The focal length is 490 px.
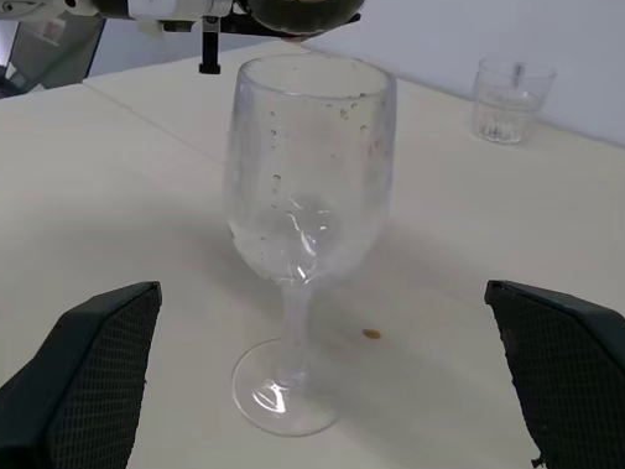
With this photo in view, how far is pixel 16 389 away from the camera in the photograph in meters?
0.058

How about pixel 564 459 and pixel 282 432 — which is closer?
pixel 564 459

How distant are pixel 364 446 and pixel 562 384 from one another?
20.6cm

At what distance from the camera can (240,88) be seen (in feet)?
0.610

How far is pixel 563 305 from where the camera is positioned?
8.2 cm

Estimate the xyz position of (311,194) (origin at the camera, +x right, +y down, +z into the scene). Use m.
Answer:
(-0.001, -0.015, 0.195)

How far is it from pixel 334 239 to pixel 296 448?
4.95 inches

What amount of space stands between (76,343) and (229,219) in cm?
14.8

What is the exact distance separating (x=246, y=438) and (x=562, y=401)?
21.3 cm

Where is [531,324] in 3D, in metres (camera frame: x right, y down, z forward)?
(0.039, 0.016, 0.090)

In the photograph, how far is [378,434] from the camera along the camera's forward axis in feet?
0.890

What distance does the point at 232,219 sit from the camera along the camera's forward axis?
0.693ft

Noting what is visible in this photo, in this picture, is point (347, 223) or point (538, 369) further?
point (347, 223)

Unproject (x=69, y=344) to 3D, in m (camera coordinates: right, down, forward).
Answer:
(-0.034, 0.015, 0.066)

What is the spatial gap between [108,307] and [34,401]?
0.83 inches

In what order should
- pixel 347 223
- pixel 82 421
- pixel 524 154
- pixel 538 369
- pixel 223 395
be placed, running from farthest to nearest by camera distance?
pixel 524 154 → pixel 223 395 → pixel 347 223 → pixel 538 369 → pixel 82 421

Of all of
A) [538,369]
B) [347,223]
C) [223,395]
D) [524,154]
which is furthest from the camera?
[524,154]

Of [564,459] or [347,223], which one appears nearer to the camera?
[564,459]

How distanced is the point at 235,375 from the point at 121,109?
1.586 ft

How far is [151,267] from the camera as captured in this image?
37.1 cm

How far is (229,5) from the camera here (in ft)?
0.712

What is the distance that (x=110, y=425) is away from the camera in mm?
72

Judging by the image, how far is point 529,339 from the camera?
9.1cm
